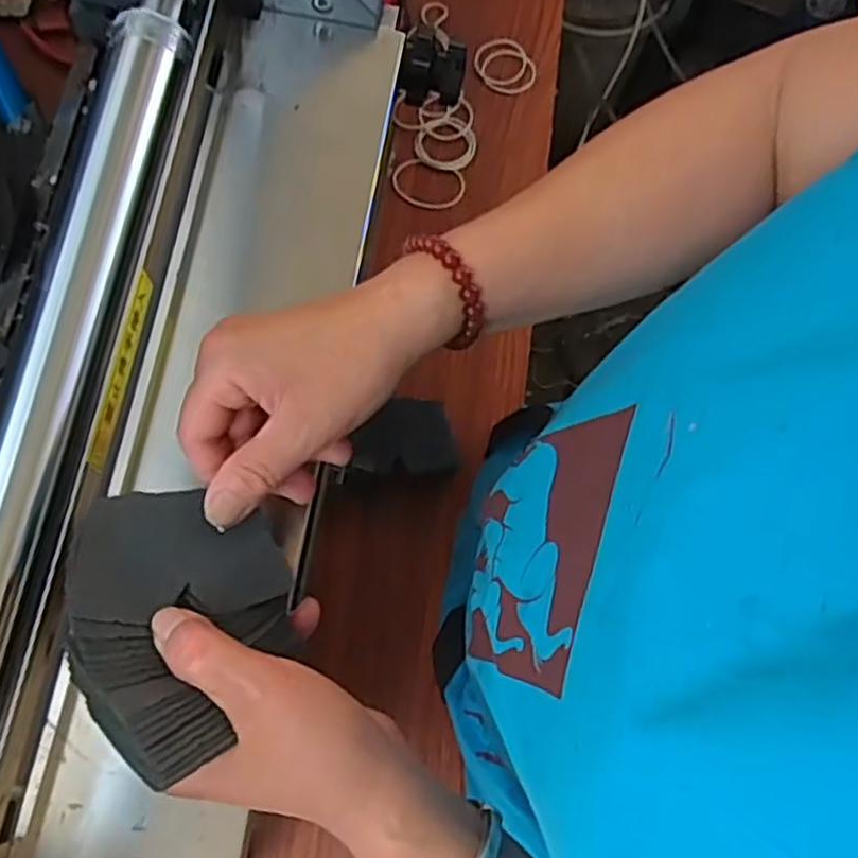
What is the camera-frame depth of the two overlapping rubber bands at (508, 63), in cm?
71.9
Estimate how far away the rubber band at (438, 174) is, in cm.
68.3
